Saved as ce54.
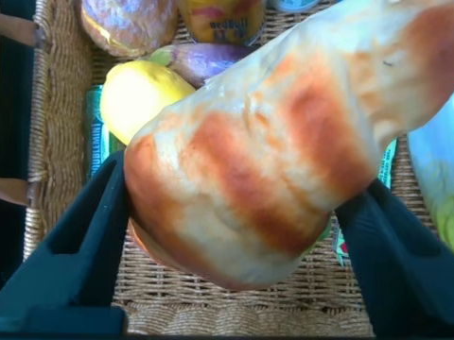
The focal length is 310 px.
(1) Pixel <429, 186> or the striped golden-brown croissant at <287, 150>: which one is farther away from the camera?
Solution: Pixel <429, 186>.
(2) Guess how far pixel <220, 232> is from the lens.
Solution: About 9.1 centimetres.
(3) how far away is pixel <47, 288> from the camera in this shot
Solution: About 6.7 centimetres.
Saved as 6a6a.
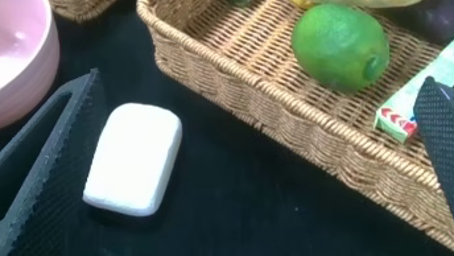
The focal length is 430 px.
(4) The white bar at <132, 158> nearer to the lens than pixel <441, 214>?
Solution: No.
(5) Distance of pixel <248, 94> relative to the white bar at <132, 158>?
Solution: About 10.0 centimetres.
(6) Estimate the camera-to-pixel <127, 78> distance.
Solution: About 39.2 centimetres.
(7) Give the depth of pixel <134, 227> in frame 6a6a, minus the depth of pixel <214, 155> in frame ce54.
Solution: 23.6 centimetres.
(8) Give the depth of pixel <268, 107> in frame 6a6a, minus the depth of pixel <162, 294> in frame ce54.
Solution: 7.5 centimetres.
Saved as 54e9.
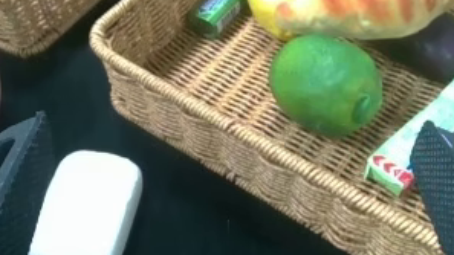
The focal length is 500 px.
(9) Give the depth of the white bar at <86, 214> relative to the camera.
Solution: About 31.6 centimetres.
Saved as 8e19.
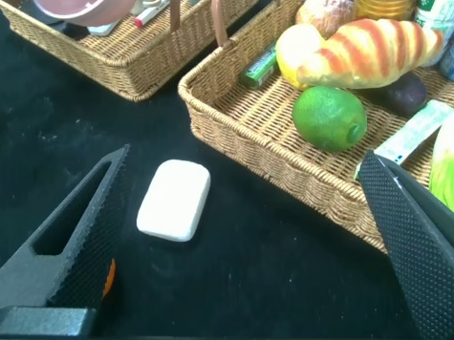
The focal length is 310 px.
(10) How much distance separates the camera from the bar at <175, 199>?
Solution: About 32.2 centimetres.
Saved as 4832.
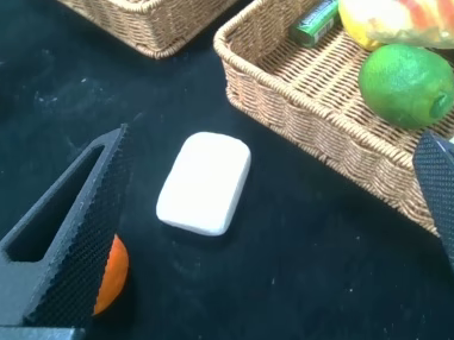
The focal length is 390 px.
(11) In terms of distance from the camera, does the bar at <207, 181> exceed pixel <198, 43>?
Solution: No.
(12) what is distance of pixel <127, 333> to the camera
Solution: About 28.7 centimetres.
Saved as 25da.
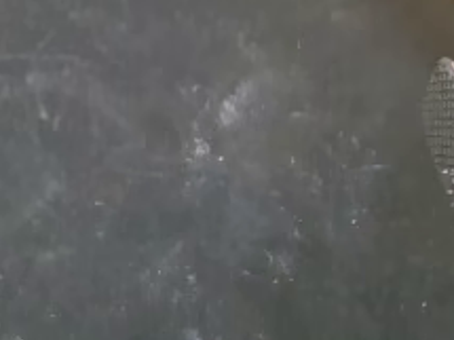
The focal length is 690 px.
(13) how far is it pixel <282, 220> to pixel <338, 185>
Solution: About 2.2 centimetres.
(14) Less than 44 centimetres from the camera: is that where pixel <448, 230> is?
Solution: Yes.
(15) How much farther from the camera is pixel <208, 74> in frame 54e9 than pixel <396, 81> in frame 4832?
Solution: 12.4 centimetres.
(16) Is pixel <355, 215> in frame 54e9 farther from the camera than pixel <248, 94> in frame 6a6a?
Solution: No.
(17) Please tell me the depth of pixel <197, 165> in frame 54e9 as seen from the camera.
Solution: About 36.1 centimetres.
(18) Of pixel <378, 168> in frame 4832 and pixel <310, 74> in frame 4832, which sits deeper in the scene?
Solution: Pixel <310, 74> in frame 4832.
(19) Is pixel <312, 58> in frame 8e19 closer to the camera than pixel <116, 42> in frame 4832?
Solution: Yes.
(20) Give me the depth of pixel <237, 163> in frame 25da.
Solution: About 22.3 centimetres.
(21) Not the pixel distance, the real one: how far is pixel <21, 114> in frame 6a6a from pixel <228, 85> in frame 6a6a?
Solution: About 17.0 centimetres.
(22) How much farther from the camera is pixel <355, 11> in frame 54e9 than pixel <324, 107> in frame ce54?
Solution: 25.7 centimetres.
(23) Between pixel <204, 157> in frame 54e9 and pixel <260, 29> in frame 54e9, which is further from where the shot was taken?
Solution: Pixel <260, 29> in frame 54e9.
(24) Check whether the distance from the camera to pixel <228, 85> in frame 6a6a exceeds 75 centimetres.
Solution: No.
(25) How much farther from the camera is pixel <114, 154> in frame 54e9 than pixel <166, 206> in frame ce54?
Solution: 27.7 centimetres.
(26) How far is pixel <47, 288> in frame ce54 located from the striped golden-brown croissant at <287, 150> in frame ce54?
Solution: About 6.6 centimetres.
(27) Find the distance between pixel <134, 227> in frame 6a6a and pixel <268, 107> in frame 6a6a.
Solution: About 13.3 centimetres.
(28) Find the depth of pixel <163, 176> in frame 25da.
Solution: About 22.0 centimetres.
